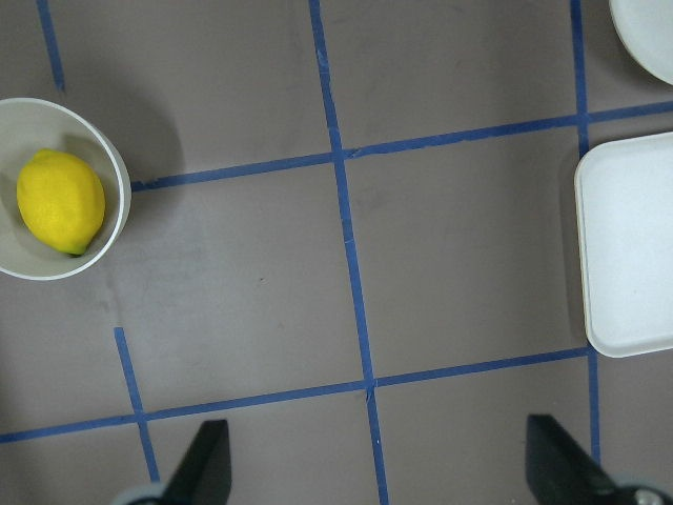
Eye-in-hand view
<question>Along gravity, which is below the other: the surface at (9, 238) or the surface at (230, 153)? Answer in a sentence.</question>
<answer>It's the surface at (230, 153).</answer>
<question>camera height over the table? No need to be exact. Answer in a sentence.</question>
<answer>It's 48 centimetres up.</answer>
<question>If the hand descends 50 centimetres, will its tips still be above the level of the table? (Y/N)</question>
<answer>N</answer>
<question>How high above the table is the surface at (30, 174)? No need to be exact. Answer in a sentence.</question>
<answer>Its height is 6 centimetres.</answer>
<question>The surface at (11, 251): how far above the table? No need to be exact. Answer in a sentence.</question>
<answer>It's 5 centimetres up.</answer>
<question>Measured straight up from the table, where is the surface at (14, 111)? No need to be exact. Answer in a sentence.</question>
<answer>Its height is 6 centimetres.</answer>
